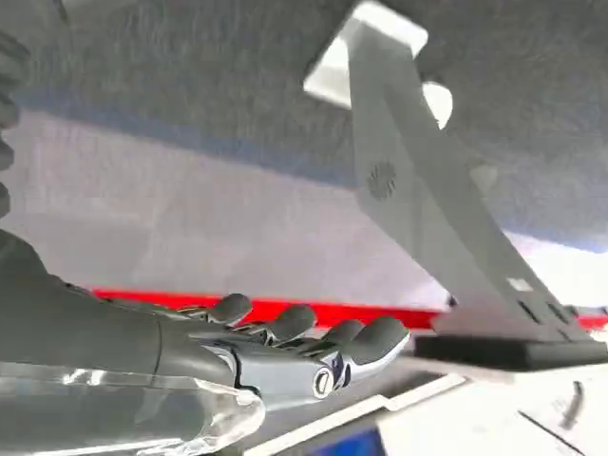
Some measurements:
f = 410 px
i need the depth for pixel 165,106
Reply in plain English.
Answer:
The camera is 1.27 m from pixel 165,106.
Depth-wise, which is further back, pixel 366,97 or pixel 437,191? Reply in plain English.
Answer:
Pixel 366,97 is further away.
How far does pixel 544,146 lie from the point of view of this shot? Reply in plain English.
Answer:
Approximately 1.94 m.
